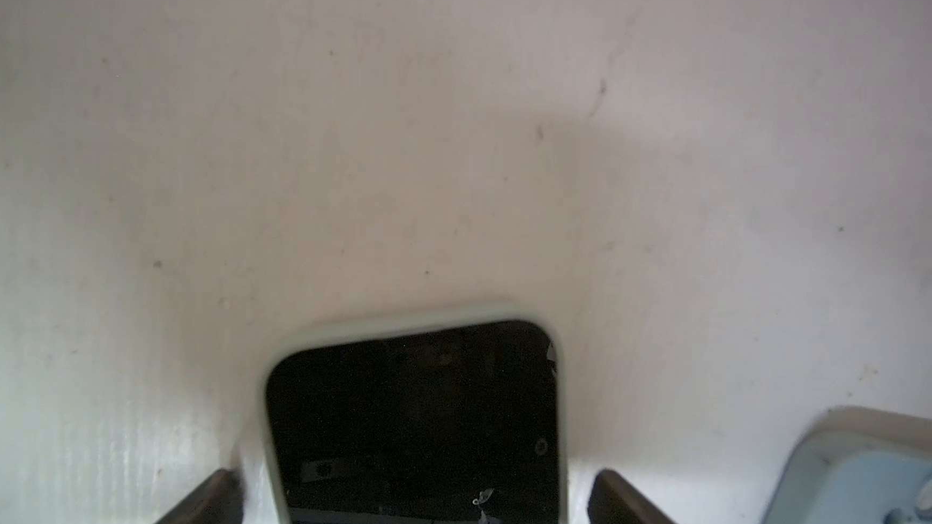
left-right and up-down from the gripper's centerline to the phone @ (415,440) (inches): left by 0.0 and up by 0.5
